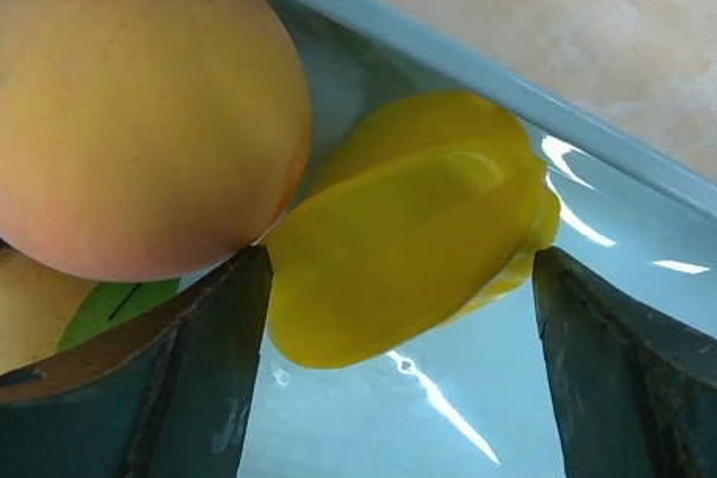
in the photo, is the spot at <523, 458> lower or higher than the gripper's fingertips The spot at <523, 458> is lower in the photo.
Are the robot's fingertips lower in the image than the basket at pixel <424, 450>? No.
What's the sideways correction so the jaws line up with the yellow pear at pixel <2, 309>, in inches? With respect to the gripper tips, the lateral displacement of the yellow pear at pixel <2, 309> is 3.9 inches left.
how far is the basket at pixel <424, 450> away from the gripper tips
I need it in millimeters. Straight-line range from the fingertips to the basket at pixel <424, 450>: 102 millimeters.
